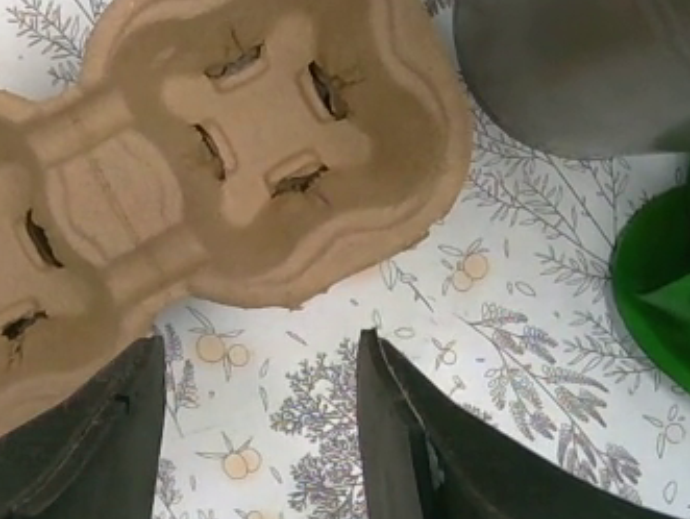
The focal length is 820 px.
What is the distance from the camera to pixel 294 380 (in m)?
0.318

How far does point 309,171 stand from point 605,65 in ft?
0.344

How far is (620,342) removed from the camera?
0.334 meters

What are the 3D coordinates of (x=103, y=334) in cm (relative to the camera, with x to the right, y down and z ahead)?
(-7.5, 2.3, 24.8)

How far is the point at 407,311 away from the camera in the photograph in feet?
1.054

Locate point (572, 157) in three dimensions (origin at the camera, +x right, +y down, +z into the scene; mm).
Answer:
(86, -39, 320)

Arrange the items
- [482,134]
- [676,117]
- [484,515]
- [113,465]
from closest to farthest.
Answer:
[484,515] < [113,465] < [676,117] < [482,134]

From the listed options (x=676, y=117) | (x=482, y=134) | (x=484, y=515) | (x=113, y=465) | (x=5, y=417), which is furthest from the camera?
(x=482, y=134)

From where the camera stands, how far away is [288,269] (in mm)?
246

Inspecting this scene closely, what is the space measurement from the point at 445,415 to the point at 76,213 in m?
0.159

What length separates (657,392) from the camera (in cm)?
33.8

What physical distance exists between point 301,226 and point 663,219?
0.149 meters

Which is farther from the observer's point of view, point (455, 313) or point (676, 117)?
point (455, 313)

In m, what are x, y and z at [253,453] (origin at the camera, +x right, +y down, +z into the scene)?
(-0.036, 0.076, 0.319)

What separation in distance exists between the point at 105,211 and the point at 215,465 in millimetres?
128

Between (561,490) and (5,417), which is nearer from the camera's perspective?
(561,490)

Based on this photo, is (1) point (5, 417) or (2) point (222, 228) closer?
(1) point (5, 417)

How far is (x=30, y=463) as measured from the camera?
0.086m

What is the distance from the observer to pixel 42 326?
26.7 centimetres

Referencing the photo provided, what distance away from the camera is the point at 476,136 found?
0.319 m

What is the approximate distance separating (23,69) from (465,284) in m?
0.186

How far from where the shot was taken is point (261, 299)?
244mm

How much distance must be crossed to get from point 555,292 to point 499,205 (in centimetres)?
4.1
